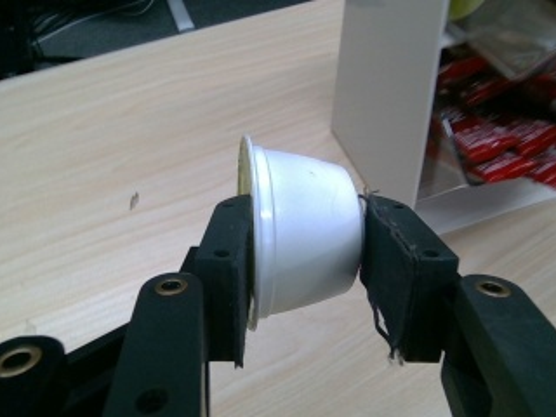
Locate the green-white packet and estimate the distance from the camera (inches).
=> I can't answer that: there isn't a green-white packet in the photo.
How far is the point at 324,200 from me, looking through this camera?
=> Roughly 3.8 inches.
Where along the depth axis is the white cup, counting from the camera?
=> Roughly 3.6 inches.
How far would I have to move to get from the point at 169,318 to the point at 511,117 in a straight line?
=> Roughly 7.9 inches.
